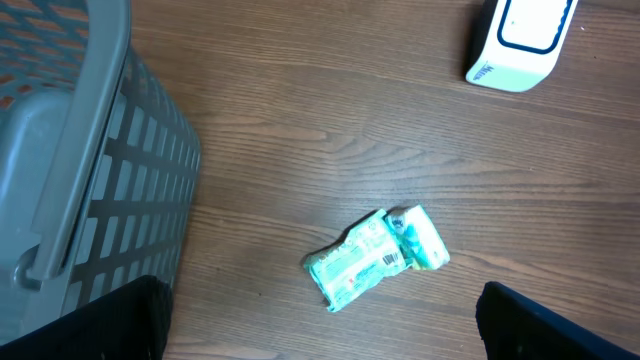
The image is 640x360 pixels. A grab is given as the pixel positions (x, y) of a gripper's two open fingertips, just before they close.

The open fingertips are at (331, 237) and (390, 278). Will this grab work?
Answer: Yes

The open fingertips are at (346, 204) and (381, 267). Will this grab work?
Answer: No

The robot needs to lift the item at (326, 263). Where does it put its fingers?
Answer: [[350, 219], [386, 282]]

